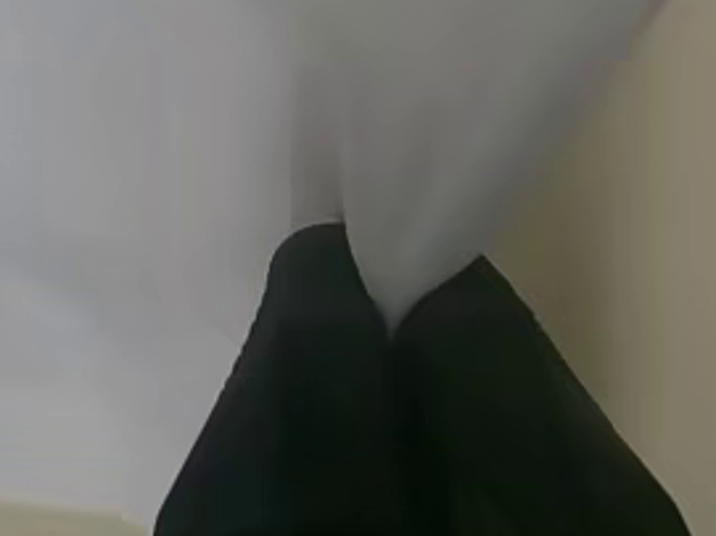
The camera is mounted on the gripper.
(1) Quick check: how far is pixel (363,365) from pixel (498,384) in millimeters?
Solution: 9 mm.
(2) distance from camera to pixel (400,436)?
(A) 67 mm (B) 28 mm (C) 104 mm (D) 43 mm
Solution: (A)
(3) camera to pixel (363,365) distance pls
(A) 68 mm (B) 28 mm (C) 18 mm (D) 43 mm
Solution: (A)
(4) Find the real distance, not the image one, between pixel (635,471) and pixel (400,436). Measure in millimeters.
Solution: 15 mm.
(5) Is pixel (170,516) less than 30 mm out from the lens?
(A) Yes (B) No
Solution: (B)
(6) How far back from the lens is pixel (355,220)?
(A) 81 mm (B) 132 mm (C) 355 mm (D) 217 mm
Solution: (A)
